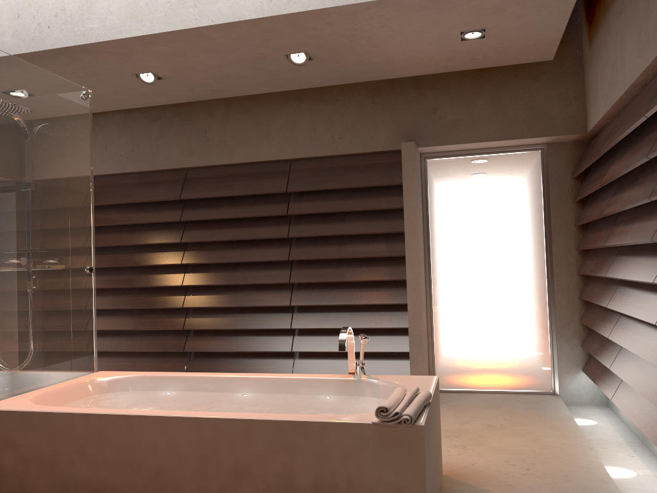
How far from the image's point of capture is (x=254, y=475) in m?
2.20

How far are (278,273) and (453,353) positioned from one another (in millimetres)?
1601

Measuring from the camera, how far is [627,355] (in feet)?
10.9

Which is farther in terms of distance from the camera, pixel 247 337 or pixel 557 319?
pixel 247 337

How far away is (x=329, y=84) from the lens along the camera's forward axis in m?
4.46

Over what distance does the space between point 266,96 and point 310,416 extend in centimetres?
334

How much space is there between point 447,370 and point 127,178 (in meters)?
3.34

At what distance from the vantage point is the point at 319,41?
359 cm

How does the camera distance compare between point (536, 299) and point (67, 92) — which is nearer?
point (67, 92)

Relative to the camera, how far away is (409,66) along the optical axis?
13.5 feet

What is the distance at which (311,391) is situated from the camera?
2.97 meters

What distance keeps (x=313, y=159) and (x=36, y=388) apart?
109 inches

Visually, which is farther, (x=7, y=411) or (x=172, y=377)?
(x=172, y=377)

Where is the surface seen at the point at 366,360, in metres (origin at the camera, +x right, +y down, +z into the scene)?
(0.30, 0.92, 4.60)

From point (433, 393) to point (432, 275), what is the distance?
232 centimetres

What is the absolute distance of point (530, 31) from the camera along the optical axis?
11.6ft

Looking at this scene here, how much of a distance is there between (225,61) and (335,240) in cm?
165

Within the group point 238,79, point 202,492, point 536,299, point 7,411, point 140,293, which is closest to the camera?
point 202,492

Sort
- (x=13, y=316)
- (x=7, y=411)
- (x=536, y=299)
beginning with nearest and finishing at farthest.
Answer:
(x=7, y=411), (x=13, y=316), (x=536, y=299)

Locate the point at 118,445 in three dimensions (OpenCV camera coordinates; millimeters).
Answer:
(-869, 823, 2352)

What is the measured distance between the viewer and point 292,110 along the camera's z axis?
15.8 ft

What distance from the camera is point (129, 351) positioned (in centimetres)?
508

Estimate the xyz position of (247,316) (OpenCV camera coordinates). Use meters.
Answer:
(-0.69, 0.59, 4.85)
